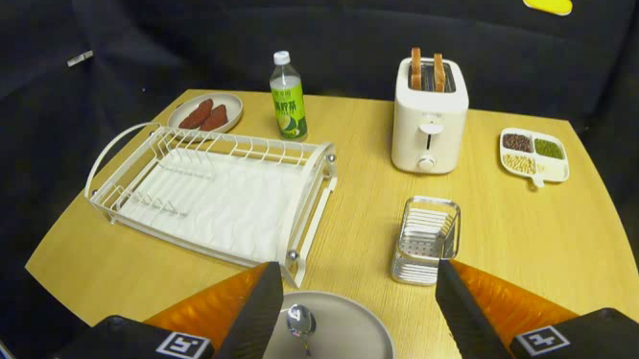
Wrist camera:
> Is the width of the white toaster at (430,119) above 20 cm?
No.
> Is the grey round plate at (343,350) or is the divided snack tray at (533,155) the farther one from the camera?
The divided snack tray.
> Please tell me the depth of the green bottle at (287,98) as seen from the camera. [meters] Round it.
0.57 m.
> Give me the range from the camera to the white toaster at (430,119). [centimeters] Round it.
49 cm.
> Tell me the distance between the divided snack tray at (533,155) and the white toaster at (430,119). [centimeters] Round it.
27 cm.
